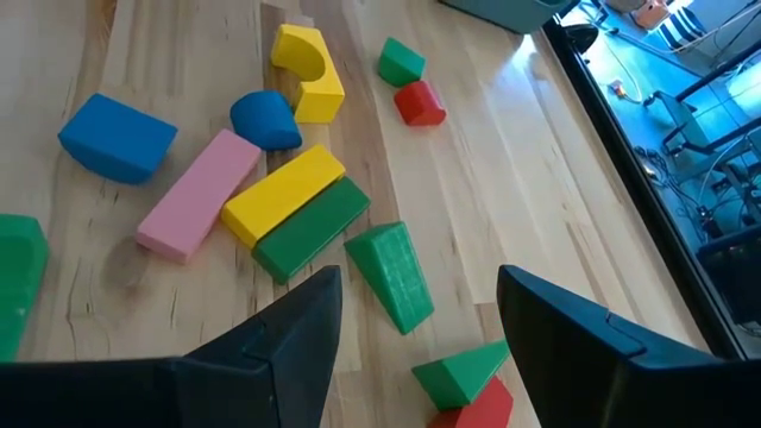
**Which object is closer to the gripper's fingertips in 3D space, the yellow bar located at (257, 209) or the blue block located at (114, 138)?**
The yellow bar.

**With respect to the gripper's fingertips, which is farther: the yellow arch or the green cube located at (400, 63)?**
The green cube.

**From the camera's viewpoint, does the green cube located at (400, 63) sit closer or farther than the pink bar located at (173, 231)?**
Farther.

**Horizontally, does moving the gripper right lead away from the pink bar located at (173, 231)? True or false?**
True.

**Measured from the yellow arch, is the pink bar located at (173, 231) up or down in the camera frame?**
Down.

